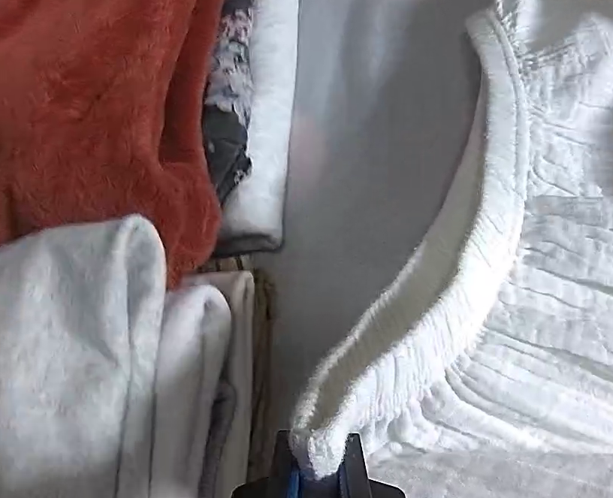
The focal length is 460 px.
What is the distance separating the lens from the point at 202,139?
0.333 metres

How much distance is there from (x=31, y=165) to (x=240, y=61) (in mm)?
197

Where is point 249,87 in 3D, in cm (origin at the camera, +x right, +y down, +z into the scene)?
(-5.0, -14.3, 39.0)

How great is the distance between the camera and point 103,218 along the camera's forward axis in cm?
28.4

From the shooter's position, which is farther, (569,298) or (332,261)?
(332,261)

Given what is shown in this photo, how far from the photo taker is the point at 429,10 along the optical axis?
390 mm

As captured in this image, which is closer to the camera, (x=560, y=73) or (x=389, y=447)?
(x=389, y=447)

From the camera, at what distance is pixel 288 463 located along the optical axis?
97 mm

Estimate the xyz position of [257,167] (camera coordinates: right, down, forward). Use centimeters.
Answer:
(-4.0, -6.7, 37.4)

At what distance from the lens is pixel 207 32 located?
346 mm

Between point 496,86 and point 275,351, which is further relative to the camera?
point 275,351

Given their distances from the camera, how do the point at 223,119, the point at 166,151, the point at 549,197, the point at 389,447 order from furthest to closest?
the point at 223,119 > the point at 166,151 > the point at 549,197 > the point at 389,447

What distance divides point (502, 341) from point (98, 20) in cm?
36.9

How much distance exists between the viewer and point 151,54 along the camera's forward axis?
0.311 metres

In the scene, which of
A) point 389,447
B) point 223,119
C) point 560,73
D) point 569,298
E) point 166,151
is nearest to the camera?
point 389,447

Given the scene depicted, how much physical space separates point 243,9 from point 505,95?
0.298 m

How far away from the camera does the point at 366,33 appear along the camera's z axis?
40.5 centimetres

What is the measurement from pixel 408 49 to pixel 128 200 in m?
0.269

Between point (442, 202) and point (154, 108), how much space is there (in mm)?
212

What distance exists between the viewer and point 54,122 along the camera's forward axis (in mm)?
300

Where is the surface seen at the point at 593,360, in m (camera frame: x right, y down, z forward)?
(0.124, 0.044, 0.167)

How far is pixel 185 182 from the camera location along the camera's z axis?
30.5cm

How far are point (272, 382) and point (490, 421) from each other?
188 mm
